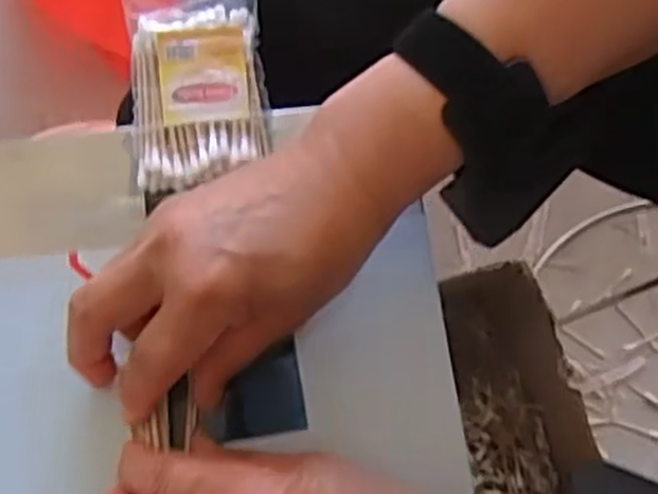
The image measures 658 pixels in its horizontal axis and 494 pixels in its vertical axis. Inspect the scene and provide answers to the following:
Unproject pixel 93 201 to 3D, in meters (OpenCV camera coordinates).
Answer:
(-0.107, -0.021, 0.378)

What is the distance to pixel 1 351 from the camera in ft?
1.17

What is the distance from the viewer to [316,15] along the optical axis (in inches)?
15.13

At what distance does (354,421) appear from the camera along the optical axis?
14.22 inches

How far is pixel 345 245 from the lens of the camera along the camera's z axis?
0.32 m

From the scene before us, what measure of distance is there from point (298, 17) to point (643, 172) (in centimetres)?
17.2

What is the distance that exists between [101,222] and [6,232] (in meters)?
0.04

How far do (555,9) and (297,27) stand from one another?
13.0 centimetres

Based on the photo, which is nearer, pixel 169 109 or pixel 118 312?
pixel 118 312

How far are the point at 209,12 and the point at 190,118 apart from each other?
2.02 inches

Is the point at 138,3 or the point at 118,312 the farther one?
the point at 138,3

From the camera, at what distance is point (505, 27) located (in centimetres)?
30.4

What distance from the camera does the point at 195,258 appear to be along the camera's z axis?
0.30 m

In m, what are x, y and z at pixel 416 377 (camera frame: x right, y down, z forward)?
(0.037, 0.056, 0.369)

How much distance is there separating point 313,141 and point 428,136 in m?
0.05

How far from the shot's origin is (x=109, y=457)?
35.6 cm

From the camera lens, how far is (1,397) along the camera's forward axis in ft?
1.17

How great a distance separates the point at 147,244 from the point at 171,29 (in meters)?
0.12

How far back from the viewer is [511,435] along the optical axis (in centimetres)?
74.7

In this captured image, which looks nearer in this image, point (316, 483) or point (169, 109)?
point (316, 483)

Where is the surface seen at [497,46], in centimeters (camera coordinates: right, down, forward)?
(6.0, -7.2, 30.6)
